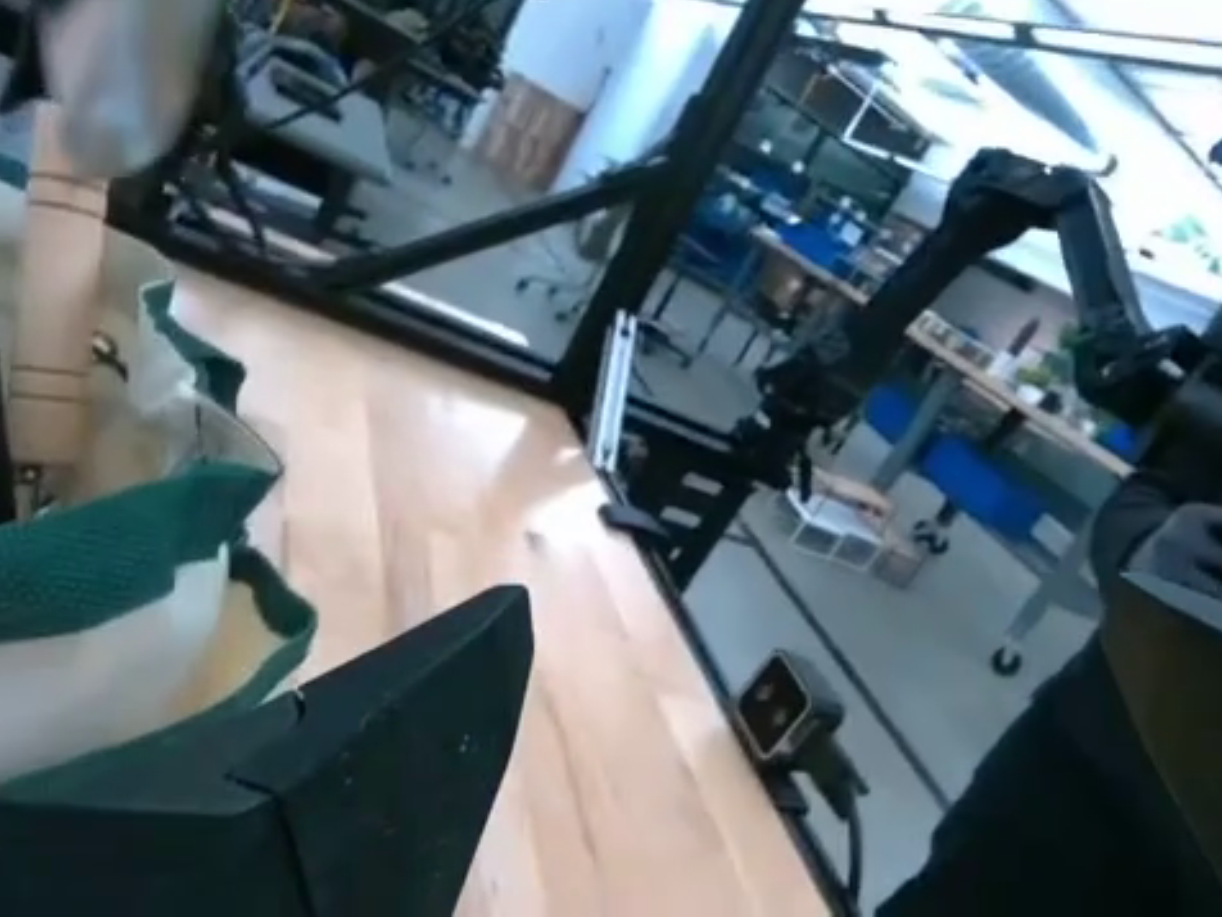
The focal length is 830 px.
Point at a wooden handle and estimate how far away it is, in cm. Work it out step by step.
Location: (65, 237)
Edges: (42, 466), (70, 164)
Size in pixels = sqrt((70 - 42)**2 + (466 - 164)**2) = 303 px
Physical size ~ 7.7 cm
Depth = focal length * physical size / size in pixels = 830 * 7.7 / 303 = 21.1 cm
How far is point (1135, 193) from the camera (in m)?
4.521
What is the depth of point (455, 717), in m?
0.084
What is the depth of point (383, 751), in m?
0.072
